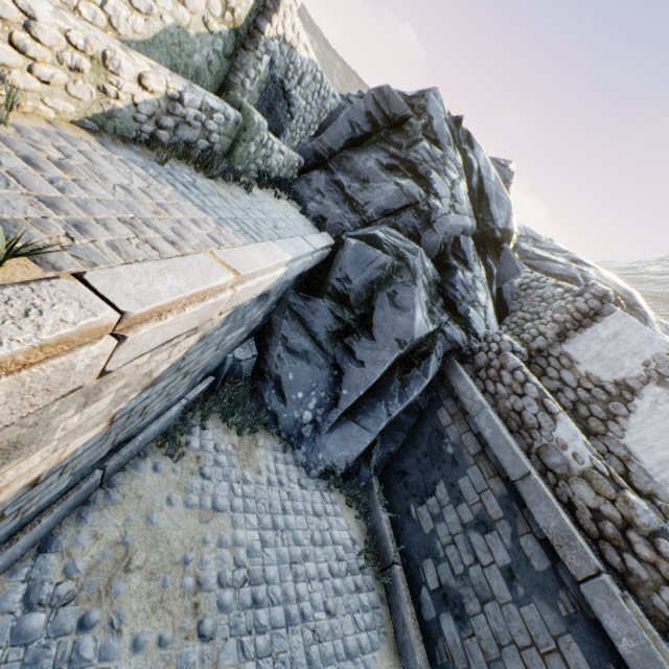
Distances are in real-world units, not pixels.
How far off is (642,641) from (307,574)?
4.20 metres

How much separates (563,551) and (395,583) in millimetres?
2809

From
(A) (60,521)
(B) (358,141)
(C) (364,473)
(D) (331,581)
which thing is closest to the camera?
(A) (60,521)

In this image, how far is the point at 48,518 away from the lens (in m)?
3.54

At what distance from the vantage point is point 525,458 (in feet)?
19.0

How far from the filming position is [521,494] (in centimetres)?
543

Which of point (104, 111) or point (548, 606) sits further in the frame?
point (548, 606)

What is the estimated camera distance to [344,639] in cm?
494

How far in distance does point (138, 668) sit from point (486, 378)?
704 cm

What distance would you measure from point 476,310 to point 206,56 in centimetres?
739

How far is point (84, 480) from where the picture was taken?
3.98m

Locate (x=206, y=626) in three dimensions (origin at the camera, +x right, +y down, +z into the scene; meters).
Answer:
(-1.53, 3.49, 3.99)

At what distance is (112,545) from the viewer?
396 cm

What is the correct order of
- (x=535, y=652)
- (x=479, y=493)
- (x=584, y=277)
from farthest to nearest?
(x=584, y=277), (x=479, y=493), (x=535, y=652)

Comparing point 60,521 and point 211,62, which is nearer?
point 60,521

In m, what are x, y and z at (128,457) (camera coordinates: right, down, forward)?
(-2.87, 1.71, 4.65)

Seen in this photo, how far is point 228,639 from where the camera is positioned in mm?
4043

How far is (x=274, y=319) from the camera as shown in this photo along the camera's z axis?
24.5 ft

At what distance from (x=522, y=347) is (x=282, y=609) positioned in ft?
23.2

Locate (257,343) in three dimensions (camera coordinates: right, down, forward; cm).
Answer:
(-181, 21, 788)

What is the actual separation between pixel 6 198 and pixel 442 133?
31.8ft

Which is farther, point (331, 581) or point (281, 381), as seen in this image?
point (281, 381)

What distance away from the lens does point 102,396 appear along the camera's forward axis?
2.57 m
